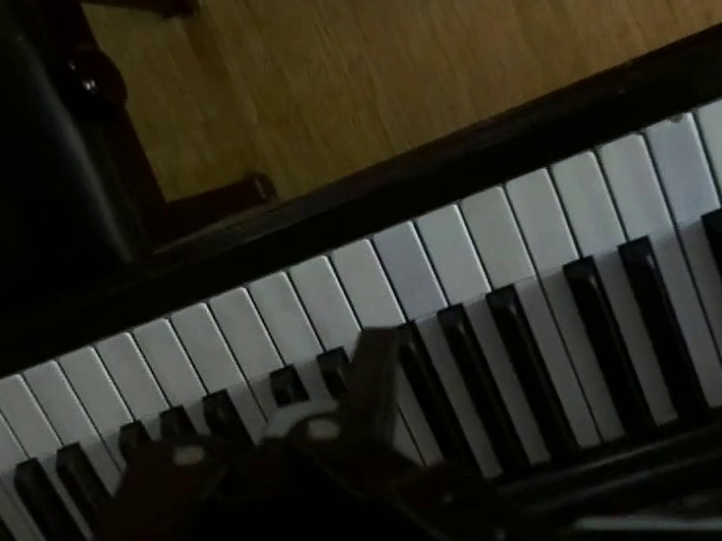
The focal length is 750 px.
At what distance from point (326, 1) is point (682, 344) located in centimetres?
90.1

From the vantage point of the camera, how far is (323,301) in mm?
388

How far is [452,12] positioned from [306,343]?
80.8cm

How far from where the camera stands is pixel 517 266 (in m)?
0.36

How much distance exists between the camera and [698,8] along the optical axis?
992mm

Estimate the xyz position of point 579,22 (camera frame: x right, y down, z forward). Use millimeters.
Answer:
(309, -352, 1033)

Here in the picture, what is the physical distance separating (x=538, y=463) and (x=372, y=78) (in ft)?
2.75

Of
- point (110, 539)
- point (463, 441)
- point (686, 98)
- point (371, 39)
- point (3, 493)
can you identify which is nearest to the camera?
point (110, 539)

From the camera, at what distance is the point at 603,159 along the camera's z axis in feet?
1.12

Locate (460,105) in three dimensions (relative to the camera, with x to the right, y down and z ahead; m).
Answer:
(0.148, -0.245, 1.099)

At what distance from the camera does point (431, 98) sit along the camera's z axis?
3.633ft

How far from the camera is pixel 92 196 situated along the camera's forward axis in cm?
72.5

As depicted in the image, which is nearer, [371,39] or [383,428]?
[383,428]

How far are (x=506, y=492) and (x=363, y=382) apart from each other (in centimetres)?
27.8

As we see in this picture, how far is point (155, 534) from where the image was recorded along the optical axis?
3.74 inches

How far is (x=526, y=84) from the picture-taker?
107.0cm

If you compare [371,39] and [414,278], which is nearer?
[414,278]

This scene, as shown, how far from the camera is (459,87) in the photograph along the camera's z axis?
109.4 cm

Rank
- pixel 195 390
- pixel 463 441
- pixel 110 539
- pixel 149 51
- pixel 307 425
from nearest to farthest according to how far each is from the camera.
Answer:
pixel 110 539 < pixel 307 425 < pixel 463 441 < pixel 195 390 < pixel 149 51

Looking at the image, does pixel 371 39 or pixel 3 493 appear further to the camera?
pixel 371 39

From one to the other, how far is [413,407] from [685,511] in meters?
0.14

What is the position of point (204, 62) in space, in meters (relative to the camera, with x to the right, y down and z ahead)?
(-0.235, -0.318, 1.181)

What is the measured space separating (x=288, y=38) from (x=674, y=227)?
90.0 cm
